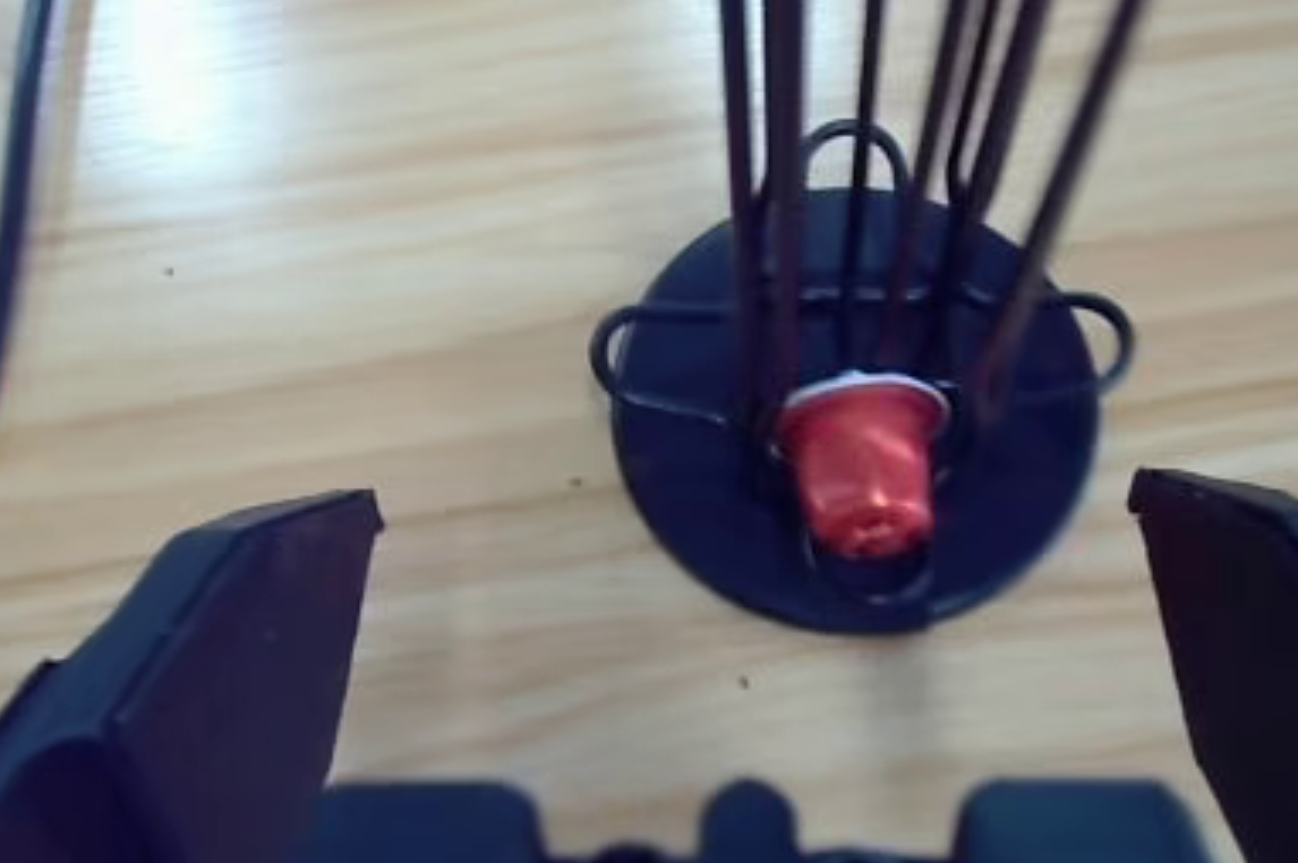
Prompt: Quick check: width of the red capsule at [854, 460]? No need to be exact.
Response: 3 cm wide.

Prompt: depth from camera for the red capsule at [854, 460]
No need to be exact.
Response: Approximately 19 cm.

